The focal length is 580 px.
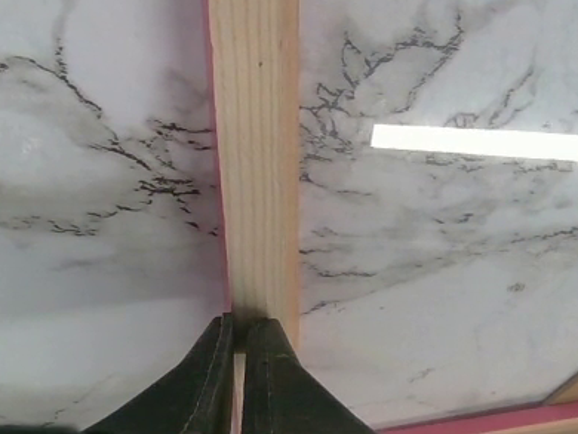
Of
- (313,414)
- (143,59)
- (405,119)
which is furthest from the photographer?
(405,119)

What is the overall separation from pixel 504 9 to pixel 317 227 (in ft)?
0.236

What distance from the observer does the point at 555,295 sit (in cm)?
19.4

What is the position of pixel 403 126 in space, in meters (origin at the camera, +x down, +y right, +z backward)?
(-0.024, 0.030, -0.155)

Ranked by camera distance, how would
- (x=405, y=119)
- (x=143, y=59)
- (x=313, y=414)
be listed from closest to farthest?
1. (x=313, y=414)
2. (x=143, y=59)
3. (x=405, y=119)

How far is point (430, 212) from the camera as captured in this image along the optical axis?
0.169 meters

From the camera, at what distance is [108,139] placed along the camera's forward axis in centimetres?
14.0

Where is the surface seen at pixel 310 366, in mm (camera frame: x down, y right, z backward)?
(48, 7, -184)

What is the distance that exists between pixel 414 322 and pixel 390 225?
0.038 meters

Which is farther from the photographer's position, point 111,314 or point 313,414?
point 111,314

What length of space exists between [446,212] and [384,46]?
5.2 cm

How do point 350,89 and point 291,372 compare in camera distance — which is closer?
point 291,372

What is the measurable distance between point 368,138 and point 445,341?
0.079 metres

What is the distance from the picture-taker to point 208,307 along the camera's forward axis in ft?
0.545

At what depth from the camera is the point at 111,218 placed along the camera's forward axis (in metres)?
0.148

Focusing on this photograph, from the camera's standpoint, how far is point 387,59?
14.7 centimetres

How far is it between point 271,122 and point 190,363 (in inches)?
2.12

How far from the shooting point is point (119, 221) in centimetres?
14.9

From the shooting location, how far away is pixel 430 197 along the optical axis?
0.547 ft

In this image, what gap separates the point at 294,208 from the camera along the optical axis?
14.8 centimetres

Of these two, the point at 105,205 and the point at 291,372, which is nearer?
the point at 291,372

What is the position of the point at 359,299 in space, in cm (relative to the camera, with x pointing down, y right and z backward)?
(2.5, 2.1, -17.7)
